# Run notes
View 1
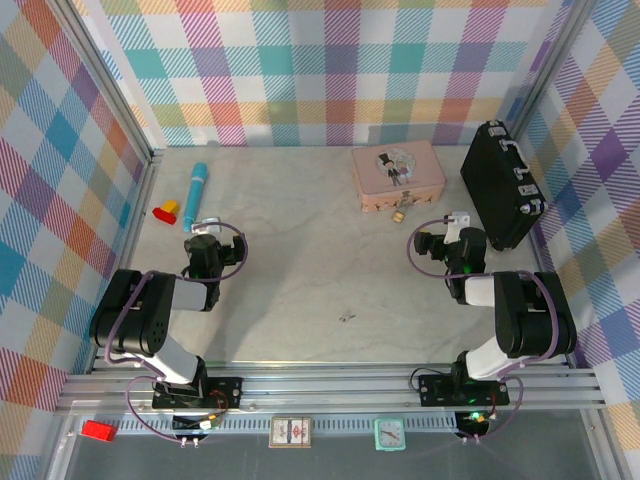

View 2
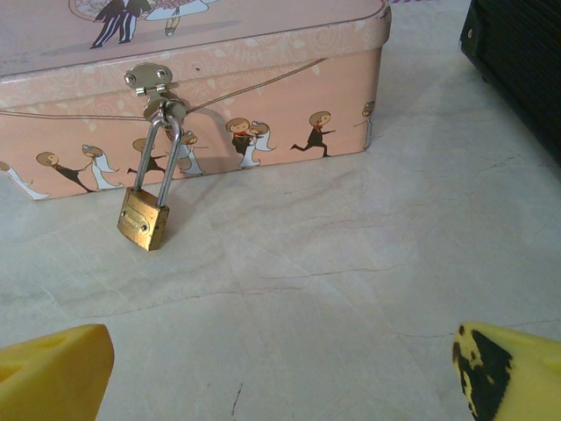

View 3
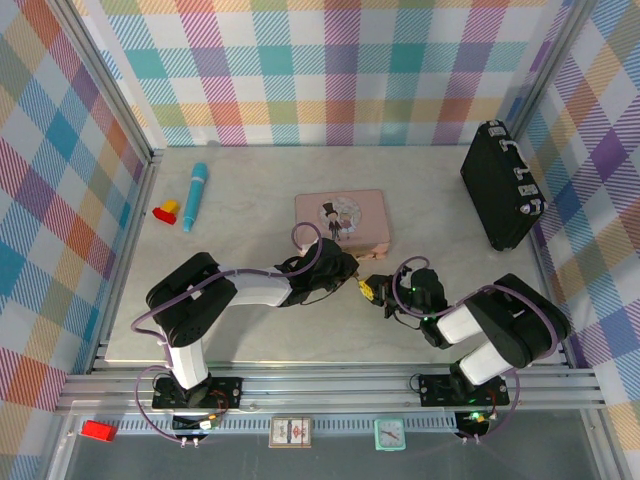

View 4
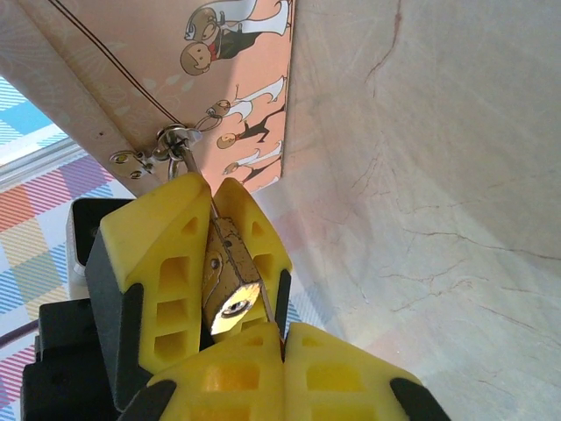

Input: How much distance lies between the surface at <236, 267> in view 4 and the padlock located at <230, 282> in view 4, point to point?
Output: Around 0.2 inches.
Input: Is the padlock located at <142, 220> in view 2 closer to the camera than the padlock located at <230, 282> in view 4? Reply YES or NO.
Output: NO.
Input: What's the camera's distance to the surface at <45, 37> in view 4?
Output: Around 3.3 inches.
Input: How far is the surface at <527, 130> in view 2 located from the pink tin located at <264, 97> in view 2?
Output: Around 6.9 inches.
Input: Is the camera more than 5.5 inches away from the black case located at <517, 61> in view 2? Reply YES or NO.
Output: YES.
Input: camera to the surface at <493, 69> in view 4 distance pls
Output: Around 2.4 inches.
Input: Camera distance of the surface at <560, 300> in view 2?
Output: Around 6.1 inches.
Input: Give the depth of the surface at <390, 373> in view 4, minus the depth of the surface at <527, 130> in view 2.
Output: -6.2 inches.
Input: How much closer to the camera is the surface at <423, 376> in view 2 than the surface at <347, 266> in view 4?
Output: 2.6 inches.
